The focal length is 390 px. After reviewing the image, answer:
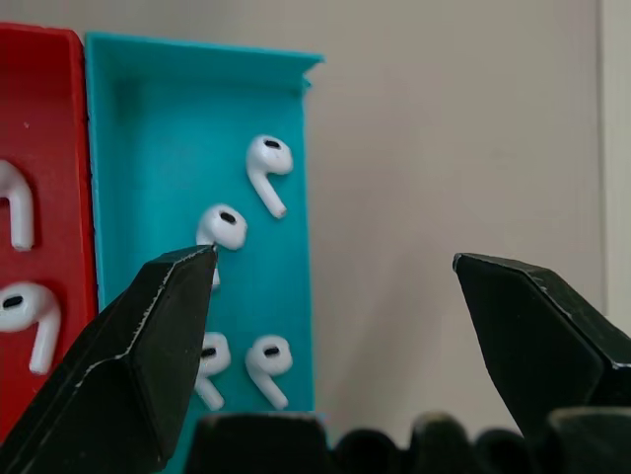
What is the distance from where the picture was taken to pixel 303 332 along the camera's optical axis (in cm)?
16.2

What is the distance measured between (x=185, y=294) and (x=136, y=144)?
0.279 ft

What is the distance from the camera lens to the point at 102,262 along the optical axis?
116mm

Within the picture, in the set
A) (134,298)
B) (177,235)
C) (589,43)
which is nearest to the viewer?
(134,298)

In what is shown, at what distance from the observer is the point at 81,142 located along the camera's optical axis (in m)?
0.111

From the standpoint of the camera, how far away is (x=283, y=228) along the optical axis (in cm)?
15.9

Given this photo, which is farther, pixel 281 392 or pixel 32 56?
pixel 281 392

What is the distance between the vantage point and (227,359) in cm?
14.6

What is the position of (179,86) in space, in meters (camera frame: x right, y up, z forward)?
(-0.048, 0.056, 0.143)

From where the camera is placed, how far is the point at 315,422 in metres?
0.052

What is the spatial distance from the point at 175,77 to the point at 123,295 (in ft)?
0.325

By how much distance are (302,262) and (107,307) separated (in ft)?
0.330

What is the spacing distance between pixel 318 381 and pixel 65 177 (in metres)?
0.125

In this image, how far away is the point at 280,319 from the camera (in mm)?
159

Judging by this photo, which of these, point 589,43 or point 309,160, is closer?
point 309,160

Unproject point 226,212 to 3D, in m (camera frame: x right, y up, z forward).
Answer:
(-0.031, 0.009, 0.145)

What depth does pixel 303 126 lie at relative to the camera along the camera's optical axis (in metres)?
0.161

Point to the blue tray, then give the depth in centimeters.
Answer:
(149, 128), 14.1 centimeters
